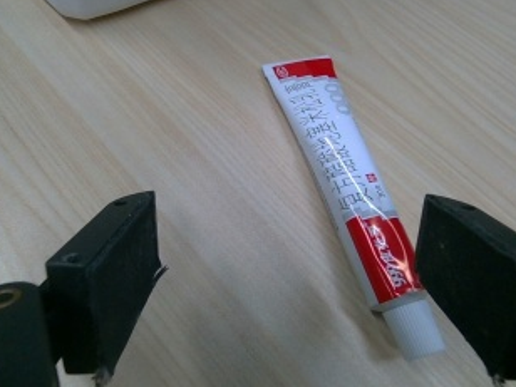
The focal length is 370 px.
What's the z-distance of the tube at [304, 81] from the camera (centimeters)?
16.5 cm
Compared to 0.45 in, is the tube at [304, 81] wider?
yes
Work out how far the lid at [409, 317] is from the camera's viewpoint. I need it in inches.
4.6 in
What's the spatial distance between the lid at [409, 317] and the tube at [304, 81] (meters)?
0.106 m
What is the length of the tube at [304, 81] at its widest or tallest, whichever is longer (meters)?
0.132 m
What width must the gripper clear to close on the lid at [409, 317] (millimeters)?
13 mm
